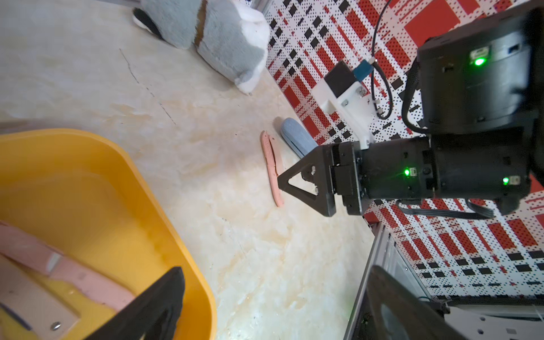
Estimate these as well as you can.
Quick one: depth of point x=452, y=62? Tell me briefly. The camera is 12.3 cm from point x=452, y=62.
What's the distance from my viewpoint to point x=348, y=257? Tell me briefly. Around 43.8 cm.
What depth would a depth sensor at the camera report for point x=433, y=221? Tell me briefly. About 51.5 cm from the camera.
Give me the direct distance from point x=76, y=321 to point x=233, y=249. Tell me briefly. Approximately 16.5 cm.
